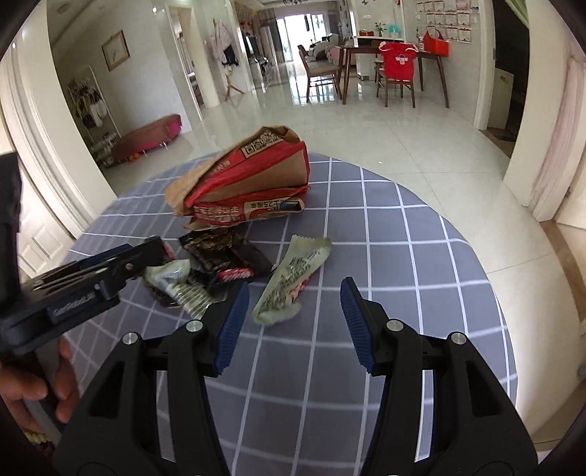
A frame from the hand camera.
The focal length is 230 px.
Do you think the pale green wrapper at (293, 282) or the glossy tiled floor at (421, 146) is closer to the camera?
pale green wrapper
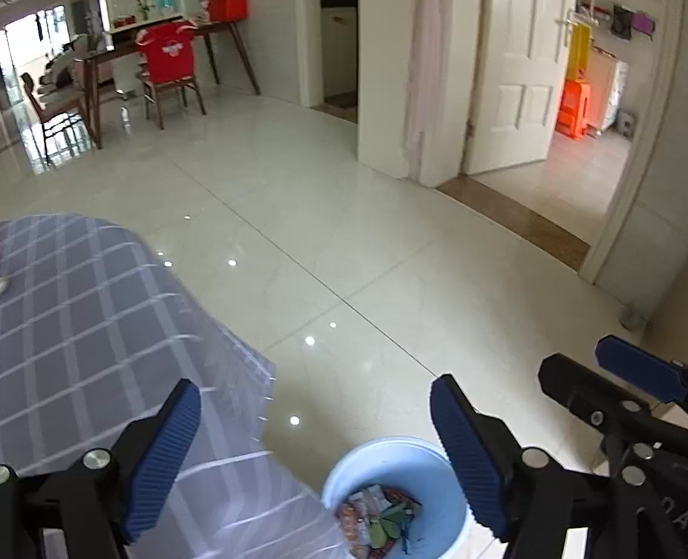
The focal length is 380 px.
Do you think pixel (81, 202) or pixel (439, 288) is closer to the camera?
pixel (439, 288)
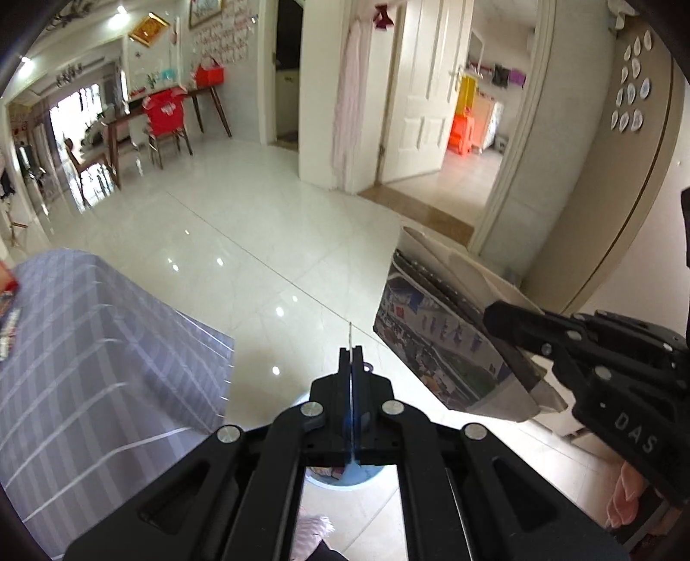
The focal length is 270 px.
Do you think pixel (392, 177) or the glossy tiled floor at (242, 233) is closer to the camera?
glossy tiled floor at (242, 233)
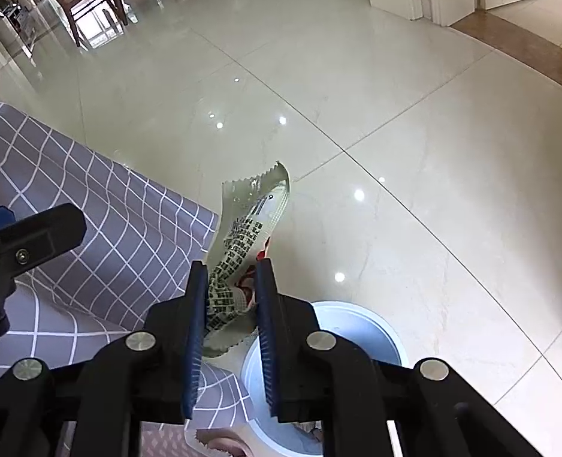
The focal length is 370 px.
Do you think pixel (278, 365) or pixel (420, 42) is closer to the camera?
pixel (278, 365)
